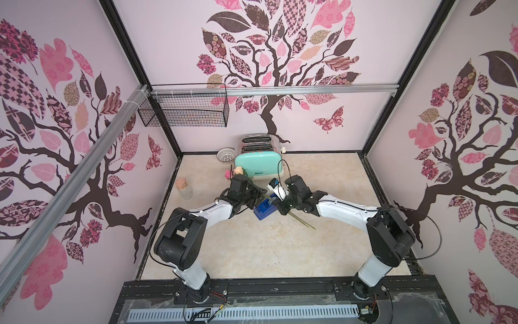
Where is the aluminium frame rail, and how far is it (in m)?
(70, 202), 0.530 m
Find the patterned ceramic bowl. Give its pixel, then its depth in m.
(226, 155), 1.189 m
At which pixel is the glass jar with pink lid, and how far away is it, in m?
(185, 192), 0.984 m
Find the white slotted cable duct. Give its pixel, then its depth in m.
(341, 310), 0.720 m
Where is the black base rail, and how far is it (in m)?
(415, 300), 0.737 m
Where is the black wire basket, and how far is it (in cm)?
(155, 110), 98.0 cm
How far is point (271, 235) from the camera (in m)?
0.902
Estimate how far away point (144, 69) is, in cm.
87.1
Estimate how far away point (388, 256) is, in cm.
47.0
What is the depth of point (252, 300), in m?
0.741
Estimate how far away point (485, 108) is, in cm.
59.4
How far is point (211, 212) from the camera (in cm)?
56.8
